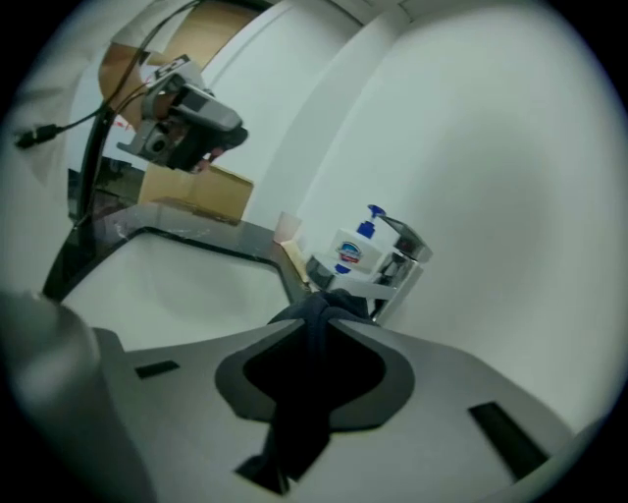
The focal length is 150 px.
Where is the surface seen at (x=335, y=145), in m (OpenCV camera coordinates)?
(0.090, -0.446, 0.567)

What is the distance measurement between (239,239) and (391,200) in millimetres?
381

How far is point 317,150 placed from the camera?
583 millimetres

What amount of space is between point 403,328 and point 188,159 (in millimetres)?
411

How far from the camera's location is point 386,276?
6.78 inches

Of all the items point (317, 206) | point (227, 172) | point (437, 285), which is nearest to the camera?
point (437, 285)

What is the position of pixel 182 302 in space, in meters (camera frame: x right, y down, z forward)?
(-0.175, 0.071, 0.151)

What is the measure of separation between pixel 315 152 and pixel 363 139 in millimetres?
232

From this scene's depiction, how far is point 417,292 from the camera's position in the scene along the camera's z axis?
0.21 m

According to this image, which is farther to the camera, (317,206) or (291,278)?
(317,206)

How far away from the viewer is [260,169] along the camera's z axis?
32.26 inches

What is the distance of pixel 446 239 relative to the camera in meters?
0.19

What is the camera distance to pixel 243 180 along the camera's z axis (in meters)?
0.76

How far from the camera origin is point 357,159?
1.387 ft

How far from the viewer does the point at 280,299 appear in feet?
0.84

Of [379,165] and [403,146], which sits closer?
[403,146]

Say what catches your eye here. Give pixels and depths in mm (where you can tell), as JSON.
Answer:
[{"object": "faucet", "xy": [404, 258], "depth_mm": 160}, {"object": "dark blue cloth", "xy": [305, 392]}]

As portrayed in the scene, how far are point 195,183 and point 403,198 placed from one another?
95.8 centimetres
